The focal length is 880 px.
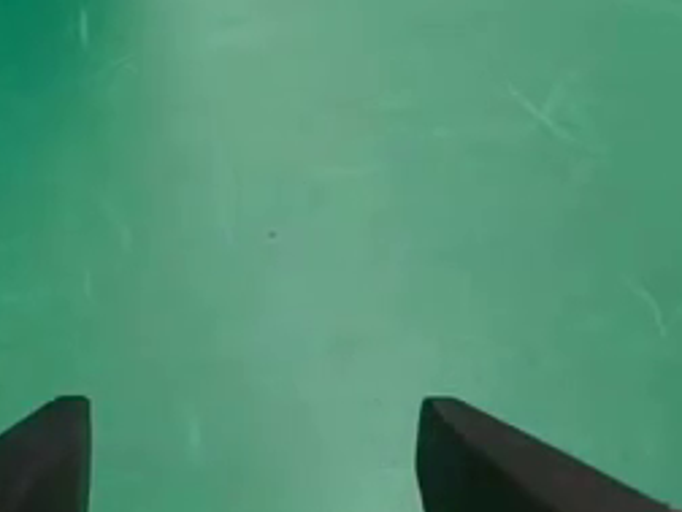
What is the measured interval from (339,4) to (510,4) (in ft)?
0.159

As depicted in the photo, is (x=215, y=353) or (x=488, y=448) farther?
(x=215, y=353)

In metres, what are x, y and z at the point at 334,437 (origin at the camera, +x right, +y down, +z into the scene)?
(-0.002, 0.042, 0.204)

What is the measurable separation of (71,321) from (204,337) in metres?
0.033

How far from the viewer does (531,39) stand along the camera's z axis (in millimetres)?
262

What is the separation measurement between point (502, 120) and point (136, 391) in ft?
0.399

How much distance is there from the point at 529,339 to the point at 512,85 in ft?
0.244

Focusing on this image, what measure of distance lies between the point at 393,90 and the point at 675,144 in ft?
0.242

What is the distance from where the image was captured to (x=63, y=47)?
0.811 feet

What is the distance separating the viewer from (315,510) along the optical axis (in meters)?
0.196

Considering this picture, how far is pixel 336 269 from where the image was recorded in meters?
0.224

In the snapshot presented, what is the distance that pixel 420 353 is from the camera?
216 mm

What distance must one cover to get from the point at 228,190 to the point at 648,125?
0.112 meters

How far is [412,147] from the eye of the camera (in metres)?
0.242

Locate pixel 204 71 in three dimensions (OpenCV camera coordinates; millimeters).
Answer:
(-39, -52, 248)

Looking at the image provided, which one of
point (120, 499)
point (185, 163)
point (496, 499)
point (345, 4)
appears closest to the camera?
point (496, 499)

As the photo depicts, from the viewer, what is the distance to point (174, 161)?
234mm

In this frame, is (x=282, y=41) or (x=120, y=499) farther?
(x=282, y=41)

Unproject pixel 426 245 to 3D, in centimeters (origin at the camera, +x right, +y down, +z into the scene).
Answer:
(2.0, -0.3, 22.9)

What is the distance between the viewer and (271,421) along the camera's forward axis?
8.04 inches

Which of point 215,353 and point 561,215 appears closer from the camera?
point 215,353

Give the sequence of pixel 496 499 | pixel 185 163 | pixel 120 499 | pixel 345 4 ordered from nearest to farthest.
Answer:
pixel 496 499
pixel 120 499
pixel 185 163
pixel 345 4

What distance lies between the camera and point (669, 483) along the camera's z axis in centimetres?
20.9
